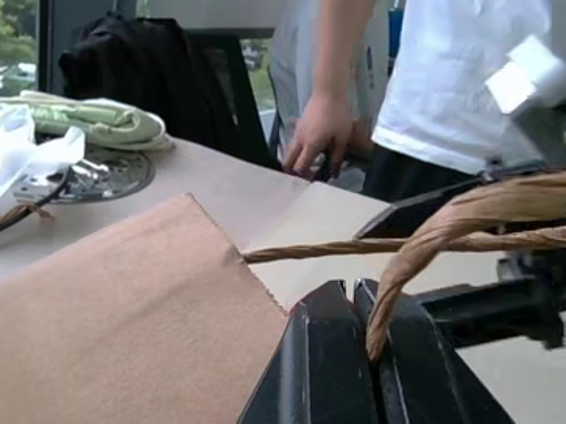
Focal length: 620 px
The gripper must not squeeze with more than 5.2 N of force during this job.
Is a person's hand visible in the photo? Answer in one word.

Yes

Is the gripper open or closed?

The gripper is closed, with its two jaws close together.

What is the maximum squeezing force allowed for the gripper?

The maximum squeezing force allowed is 5.2 N.

Estimate the camera's range to the white shirt at (552, 21). Tell me briefly.

Around 72.1 cm.

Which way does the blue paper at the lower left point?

The paper is brown, not blue.

